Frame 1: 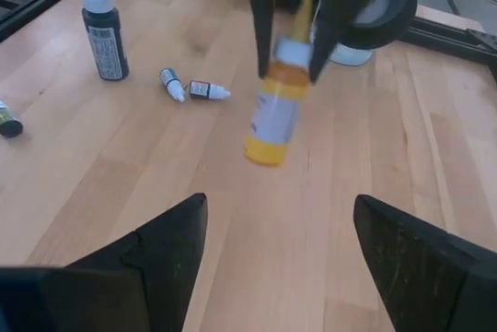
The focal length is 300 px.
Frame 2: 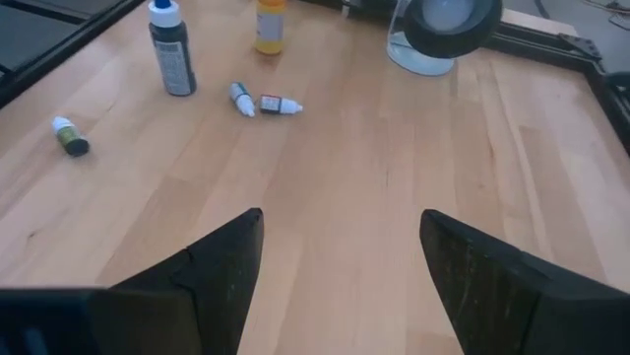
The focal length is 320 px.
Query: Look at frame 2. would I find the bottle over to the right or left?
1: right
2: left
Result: 2
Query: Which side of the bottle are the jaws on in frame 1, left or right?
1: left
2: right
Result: 2
